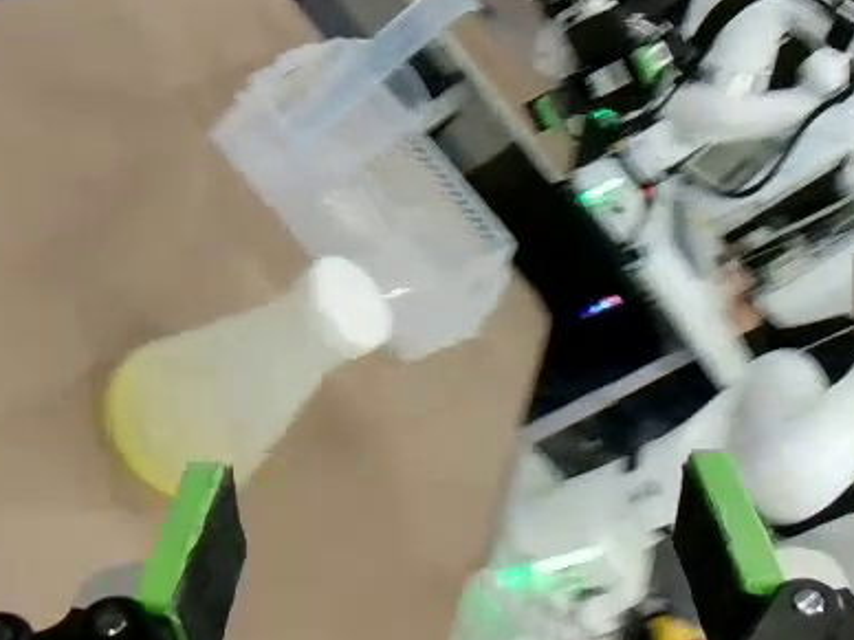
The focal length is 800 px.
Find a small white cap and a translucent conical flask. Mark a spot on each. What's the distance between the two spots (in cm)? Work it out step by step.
Small white cap: pixel (357, 320), depth ≈ 38.6 cm
Translucent conical flask: pixel (210, 394), depth ≈ 40.4 cm
Difference in the image plane ≈ 9.2 cm
Depth difference = 40.4 − 38.6 = 1.8 cm
Straight-line distance = √(difference in the image plane² + depth difference²) = √(9.2² + 1.8²) = 9.4 cm
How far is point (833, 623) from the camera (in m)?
0.091
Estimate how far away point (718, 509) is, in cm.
12.1
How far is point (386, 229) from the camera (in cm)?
81.3
